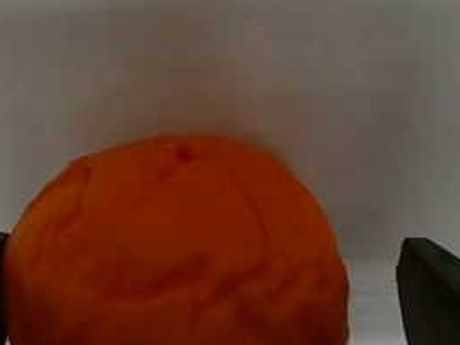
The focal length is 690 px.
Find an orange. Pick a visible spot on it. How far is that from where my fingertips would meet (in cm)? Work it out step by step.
Where the fingertips would meet: pixel (204, 251), depth ≈ 14.9 cm
Orange: pixel (178, 286), depth ≈ 11.9 cm
Forward = object depth - fingertip depth = 11.9 - 14.9 = -3.0 cm
Right of the fingertips ≈ -0.3 cm
Down from the fingertips ≈ 0.2 cm
Straight-line distance = √(forward² + right² + down²) = √((-3.0)² + (-0.3)² + 0.2²) = 3.0 cm
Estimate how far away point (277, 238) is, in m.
0.13
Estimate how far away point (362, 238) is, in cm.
17.1
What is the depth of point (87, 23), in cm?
13.9
